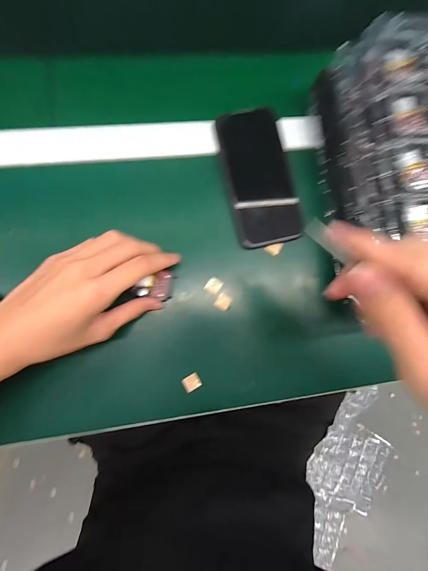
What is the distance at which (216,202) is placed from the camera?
1.284 ft

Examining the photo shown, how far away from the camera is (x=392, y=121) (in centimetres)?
25.1

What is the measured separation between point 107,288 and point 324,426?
543 millimetres

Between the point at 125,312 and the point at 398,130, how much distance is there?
0.32 metres

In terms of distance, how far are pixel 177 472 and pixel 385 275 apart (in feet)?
1.54

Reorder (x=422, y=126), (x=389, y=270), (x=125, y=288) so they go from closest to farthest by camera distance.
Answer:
(x=389, y=270), (x=125, y=288), (x=422, y=126)

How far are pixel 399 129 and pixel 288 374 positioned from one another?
1.065ft

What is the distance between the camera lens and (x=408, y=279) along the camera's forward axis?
0.13 m

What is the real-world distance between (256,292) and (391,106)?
0.27 m

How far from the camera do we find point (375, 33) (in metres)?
0.25

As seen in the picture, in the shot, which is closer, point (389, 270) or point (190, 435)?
point (389, 270)

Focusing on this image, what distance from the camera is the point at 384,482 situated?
3.225 ft

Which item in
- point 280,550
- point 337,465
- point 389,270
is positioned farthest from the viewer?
point 337,465

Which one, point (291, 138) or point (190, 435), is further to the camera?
point (190, 435)

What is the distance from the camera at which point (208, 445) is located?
18.62 inches

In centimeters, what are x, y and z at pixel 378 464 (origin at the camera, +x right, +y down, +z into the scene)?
(61.5, 66.7, 96.1)

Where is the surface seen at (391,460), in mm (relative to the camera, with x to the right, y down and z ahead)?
(678, 670, 984)

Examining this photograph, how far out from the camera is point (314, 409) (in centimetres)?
53.9

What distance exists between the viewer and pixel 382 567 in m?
0.95

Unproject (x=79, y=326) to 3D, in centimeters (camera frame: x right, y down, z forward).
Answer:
(-11.4, 3.4, 21.8)

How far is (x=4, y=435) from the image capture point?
257mm

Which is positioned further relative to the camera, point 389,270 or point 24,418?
point 24,418

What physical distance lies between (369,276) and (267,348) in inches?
11.32
